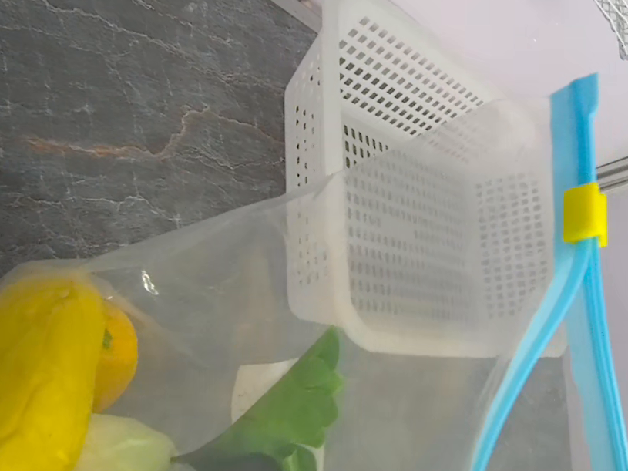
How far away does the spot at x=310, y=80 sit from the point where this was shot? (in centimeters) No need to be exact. approximately 43 cm
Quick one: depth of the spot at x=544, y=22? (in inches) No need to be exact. approximately 21 in
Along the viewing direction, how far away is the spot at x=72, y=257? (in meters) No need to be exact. approximately 0.35 m
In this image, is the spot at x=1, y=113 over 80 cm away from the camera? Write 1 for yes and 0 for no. 0
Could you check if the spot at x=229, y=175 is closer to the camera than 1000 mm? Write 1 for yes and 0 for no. 1
